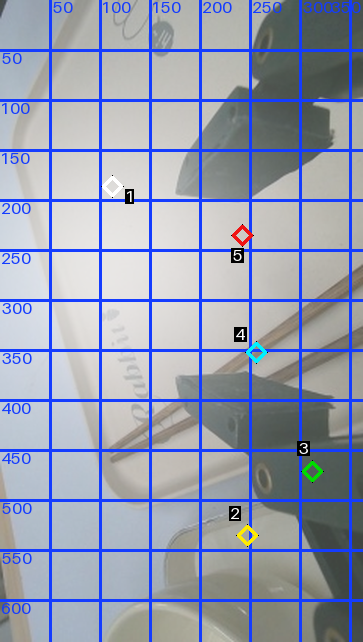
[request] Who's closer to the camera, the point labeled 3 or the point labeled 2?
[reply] The point labeled 3.
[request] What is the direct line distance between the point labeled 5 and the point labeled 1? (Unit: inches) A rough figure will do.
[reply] 5 inches.
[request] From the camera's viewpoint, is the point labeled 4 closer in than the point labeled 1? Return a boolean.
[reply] True
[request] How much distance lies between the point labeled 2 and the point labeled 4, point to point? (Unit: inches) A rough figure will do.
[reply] 4 inches.
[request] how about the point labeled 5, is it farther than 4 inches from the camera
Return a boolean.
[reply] True
